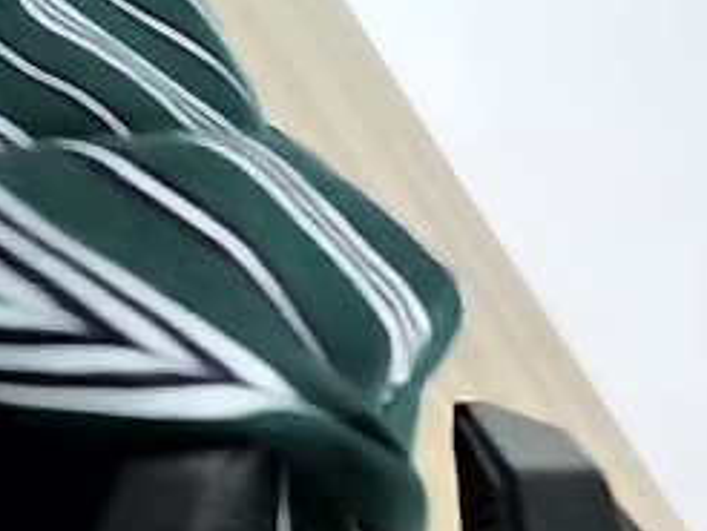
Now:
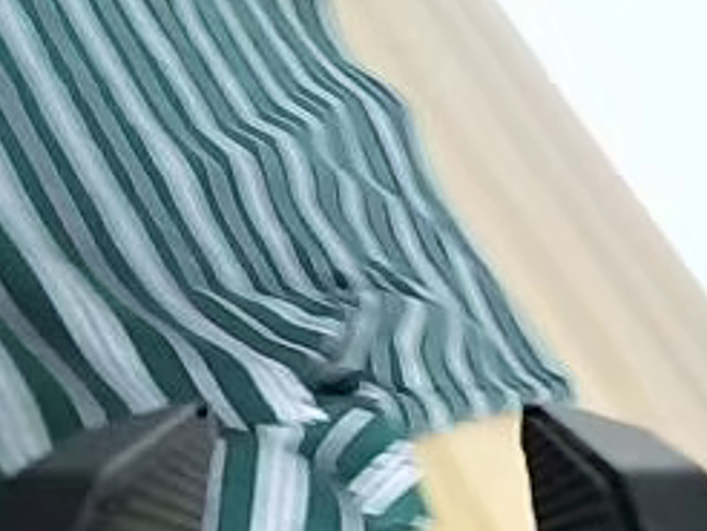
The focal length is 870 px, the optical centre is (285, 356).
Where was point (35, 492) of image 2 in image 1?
on the gripper
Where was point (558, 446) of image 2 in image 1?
on the gripper
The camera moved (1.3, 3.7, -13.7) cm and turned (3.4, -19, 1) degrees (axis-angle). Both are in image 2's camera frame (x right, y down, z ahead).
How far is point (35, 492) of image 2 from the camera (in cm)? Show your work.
Same point in image 1: it moves with the camera, so can't triangulate
Estimated depth ≈ 7.3 cm
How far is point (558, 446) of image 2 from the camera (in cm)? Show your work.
Same point in image 1: it moves with the camera, so can't triangulate
Estimated depth ≈ 8.8 cm
